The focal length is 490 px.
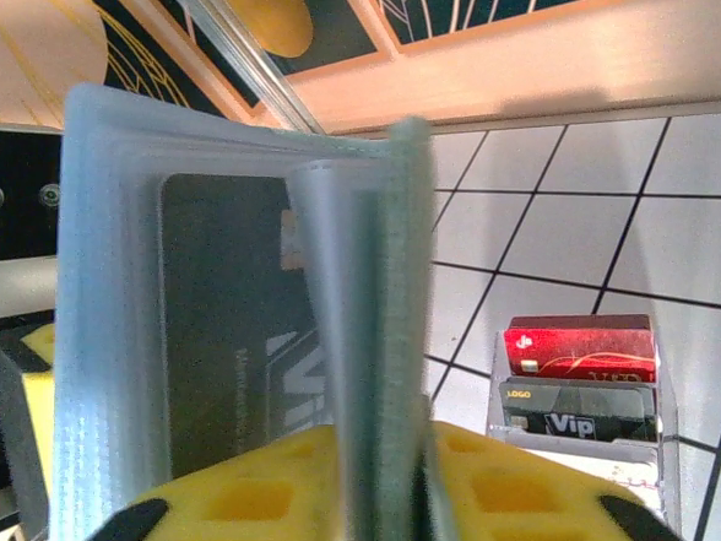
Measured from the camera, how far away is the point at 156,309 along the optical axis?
9.3 cm

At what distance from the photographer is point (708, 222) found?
1.216 feet

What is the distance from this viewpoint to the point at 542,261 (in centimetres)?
43.6

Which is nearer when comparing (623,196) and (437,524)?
(437,524)

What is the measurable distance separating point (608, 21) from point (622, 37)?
21 mm

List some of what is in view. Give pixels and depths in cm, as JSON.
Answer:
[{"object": "dark card", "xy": [222, 326], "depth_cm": 10.6}, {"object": "red card", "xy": [578, 345], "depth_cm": 29.9}]

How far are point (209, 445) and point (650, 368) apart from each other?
27.0cm

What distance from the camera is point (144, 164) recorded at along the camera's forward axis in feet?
0.295

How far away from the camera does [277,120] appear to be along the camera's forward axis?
84.3cm

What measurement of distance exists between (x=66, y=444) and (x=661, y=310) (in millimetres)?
382

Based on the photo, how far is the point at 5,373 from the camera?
12.4 centimetres

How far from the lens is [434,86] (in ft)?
2.091

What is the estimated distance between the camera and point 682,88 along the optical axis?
461 mm

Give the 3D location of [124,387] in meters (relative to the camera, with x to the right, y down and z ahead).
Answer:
(-0.042, 0.021, 0.087)

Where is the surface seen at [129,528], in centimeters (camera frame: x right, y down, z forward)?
(-2.8, 3.1, 5.9)

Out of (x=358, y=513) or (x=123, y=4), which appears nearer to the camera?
(x=358, y=513)

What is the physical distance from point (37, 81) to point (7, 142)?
1.886ft

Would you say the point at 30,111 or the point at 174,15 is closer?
the point at 30,111
